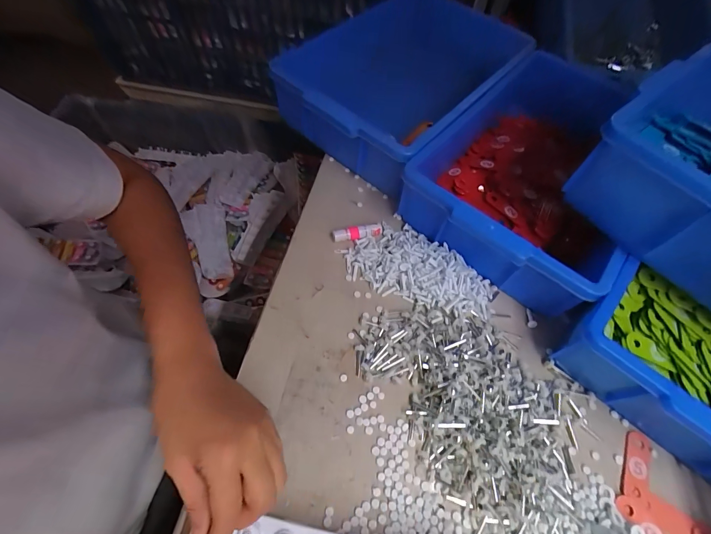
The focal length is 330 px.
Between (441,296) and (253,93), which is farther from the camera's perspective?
(253,93)

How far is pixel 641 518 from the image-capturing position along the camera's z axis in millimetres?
313

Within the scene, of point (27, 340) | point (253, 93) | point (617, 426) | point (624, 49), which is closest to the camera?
point (27, 340)

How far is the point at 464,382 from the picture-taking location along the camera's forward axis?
346 mm

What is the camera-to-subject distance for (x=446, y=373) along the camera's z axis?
349 millimetres

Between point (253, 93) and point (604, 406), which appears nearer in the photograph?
point (604, 406)

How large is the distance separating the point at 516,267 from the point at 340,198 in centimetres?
25.7

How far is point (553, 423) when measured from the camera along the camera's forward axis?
341 mm

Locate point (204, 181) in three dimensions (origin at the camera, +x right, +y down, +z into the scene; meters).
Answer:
(-0.456, -0.257, 1.012)

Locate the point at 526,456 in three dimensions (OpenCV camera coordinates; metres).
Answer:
(0.165, 0.182, 0.322)

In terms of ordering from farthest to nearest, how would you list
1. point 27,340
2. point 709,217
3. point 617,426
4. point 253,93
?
1. point 253,93
2. point 617,426
3. point 709,217
4. point 27,340

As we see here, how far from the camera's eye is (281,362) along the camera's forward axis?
0.361 meters

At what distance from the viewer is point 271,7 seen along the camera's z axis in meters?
0.809

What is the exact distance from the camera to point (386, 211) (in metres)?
0.481

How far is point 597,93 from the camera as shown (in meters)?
0.662

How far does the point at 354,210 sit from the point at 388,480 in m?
0.327

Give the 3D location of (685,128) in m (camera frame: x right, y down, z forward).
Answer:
(0.403, -0.169, 0.407)

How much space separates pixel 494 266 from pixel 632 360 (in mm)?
158

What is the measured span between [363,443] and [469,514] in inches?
4.40

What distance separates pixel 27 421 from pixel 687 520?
1.843 ft

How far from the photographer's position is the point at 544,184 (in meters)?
0.513

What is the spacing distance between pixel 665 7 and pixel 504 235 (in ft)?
2.317

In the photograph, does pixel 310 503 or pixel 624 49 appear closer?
pixel 310 503
